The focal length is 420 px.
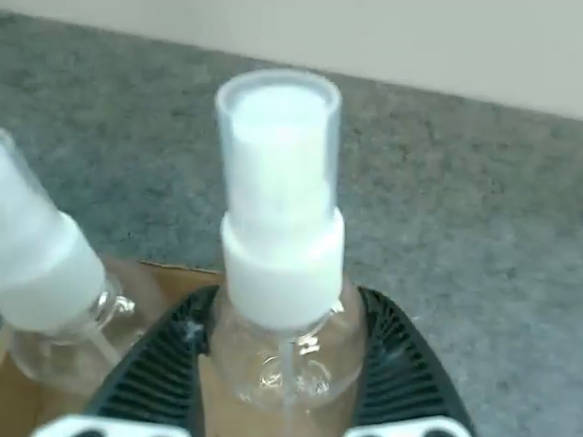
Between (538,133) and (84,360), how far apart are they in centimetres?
30.8

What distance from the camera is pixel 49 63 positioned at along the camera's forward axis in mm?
291

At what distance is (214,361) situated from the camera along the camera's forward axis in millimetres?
104

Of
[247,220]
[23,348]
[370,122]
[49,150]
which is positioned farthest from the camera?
[370,122]

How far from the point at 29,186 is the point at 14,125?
22.0 cm

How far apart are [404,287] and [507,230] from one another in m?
0.078

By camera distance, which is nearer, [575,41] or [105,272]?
[105,272]

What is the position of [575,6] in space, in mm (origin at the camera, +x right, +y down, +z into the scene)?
(171, -128, 248)

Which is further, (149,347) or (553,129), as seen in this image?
(553,129)

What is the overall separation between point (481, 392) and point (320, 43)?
0.782 ft

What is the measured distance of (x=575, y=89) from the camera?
0.293m

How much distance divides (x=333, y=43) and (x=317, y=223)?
0.797 feet

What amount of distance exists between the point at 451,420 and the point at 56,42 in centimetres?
33.8

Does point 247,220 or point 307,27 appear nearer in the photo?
point 247,220

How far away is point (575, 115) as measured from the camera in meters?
0.310

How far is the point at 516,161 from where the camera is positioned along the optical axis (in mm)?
281

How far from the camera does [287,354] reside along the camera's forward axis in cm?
9.9

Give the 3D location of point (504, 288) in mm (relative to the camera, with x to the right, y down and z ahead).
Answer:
(117, 39, 231)

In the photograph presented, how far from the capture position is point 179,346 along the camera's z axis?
9.7cm

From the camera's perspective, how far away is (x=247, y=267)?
0.297 feet

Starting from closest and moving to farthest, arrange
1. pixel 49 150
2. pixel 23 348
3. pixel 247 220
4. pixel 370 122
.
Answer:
pixel 247 220
pixel 23 348
pixel 49 150
pixel 370 122

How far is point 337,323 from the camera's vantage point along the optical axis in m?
0.100

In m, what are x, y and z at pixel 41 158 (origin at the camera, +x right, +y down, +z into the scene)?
(-0.145, -0.035, 0.252)
